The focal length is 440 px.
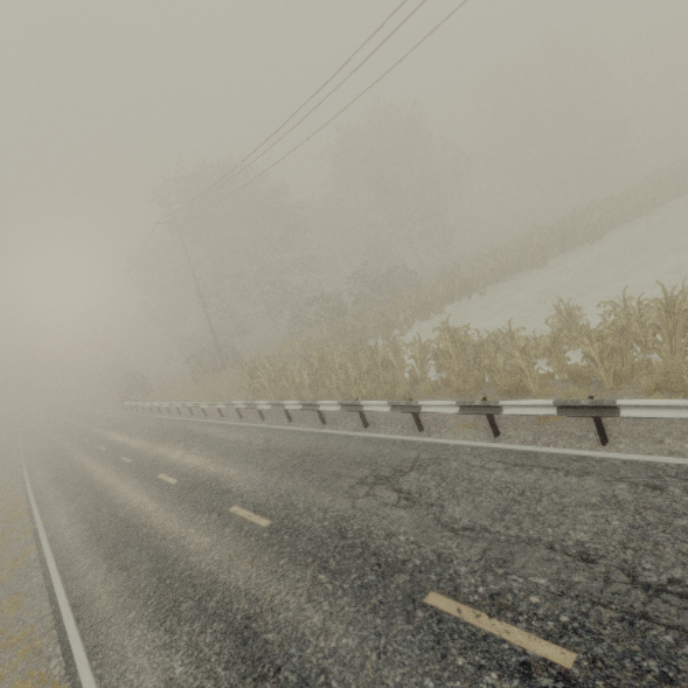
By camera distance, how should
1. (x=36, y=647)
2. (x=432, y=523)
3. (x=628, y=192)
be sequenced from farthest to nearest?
(x=628, y=192) > (x=36, y=647) > (x=432, y=523)

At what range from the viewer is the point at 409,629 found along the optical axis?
5.36m

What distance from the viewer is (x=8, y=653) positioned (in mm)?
8509

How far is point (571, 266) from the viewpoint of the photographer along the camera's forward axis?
79.6ft

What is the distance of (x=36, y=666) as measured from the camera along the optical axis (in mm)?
7768

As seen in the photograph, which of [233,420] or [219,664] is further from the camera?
[233,420]

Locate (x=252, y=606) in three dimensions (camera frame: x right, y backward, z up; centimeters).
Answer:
(-143, -676, -402)

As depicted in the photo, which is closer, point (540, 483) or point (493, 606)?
point (493, 606)

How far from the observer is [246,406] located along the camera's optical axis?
672 inches

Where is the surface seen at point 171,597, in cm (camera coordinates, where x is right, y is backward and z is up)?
(-313, -783, -455)

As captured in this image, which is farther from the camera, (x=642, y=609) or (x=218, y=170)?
(x=218, y=170)

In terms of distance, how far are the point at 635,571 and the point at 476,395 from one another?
6730 millimetres

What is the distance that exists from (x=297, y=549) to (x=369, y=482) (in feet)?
6.65

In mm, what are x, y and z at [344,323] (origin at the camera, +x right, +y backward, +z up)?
(-83, -24369, 1162)

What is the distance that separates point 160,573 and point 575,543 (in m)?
7.51

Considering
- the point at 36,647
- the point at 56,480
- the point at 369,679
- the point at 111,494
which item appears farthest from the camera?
the point at 56,480

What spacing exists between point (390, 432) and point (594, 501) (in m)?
5.59

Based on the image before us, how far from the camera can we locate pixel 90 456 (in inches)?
874
